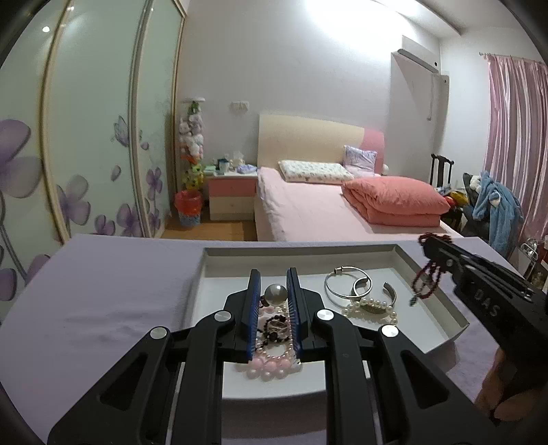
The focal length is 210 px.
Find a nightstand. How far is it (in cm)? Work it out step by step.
Pixel: (233, 190)
Endpoints: (232, 172), (233, 220)
Span in the image = sqrt((233 - 232)**2 + (220 - 172)**2) = 48 px
Real span ~ 45.8 cm
Distance from the camera = focal length * real span / span in the image = 210 * 45.8 / 48 = 200.4 cm
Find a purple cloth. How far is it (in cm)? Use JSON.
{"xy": [101, 291], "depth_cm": 21.4}
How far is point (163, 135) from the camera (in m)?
1.620
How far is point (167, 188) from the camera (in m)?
1.851
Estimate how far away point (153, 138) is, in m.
1.405
